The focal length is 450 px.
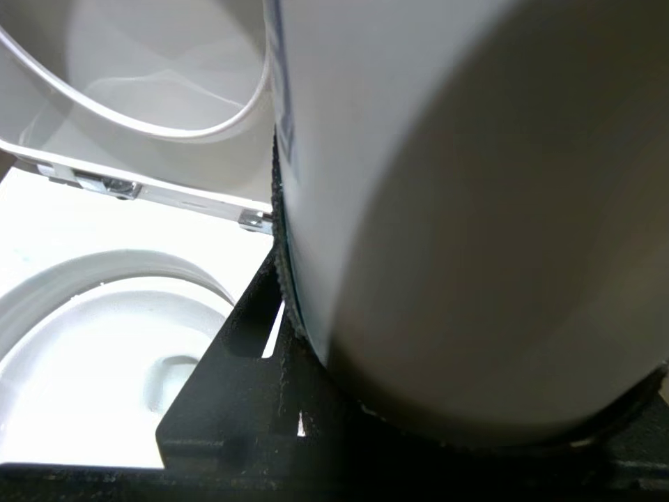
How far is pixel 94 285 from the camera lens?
0.521 meters

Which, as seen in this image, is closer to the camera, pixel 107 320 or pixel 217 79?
pixel 217 79

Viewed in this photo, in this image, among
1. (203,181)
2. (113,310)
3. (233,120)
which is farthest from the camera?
(113,310)

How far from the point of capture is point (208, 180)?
1.448 ft

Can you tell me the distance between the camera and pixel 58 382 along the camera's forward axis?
52.6 centimetres

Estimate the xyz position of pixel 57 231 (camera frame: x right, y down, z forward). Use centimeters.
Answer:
(-28.8, -2.1, 48.0)

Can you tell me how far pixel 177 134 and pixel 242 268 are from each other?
0.475 feet

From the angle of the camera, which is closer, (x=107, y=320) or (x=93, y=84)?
(x=93, y=84)

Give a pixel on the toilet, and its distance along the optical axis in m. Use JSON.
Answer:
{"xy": [57, 335], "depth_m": 0.519}

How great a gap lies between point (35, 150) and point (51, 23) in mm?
151

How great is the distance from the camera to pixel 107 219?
1.601 feet

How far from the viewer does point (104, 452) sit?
54.1 cm

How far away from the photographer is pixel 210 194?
457mm

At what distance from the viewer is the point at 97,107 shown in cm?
39.0

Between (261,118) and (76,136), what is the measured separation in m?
0.203

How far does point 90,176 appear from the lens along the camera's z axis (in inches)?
19.10

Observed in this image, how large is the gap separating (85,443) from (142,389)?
0.277 ft

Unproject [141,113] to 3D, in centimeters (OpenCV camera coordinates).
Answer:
(-17.4, -12.4, 41.2)
